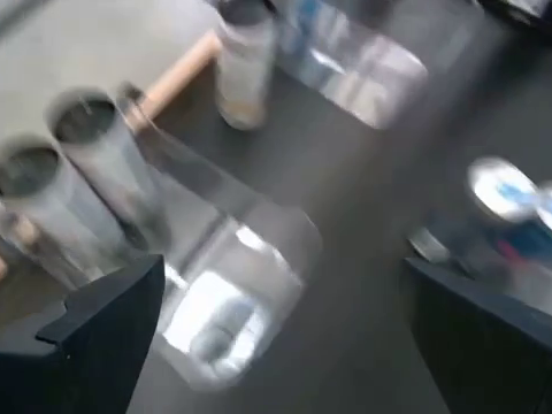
Where along the depth axis is pixel column 56, row 90, counting from the camera (m)? Digits only.
1.428
Please determine how far apart pixel column 338, row 106 and pixel column 56, row 90 are. Use m. Digits only.
1.372
How far from the camera would you say pixel column 231, row 37 is (m)? Digits only.
0.348
Relative to the camera, is pixel column 338, row 106 farther off than pixel column 342, row 314? (Y/N)
Y
Next, the distance between pixel column 401, row 37 and pixel column 449, row 102. Use m. Digits only.
0.126
How far does the camera sit from pixel column 457, row 93 (m)? Digits only.
0.542
So how far away from us is pixel column 401, row 37 in this picture (m)? Digits only.
0.571
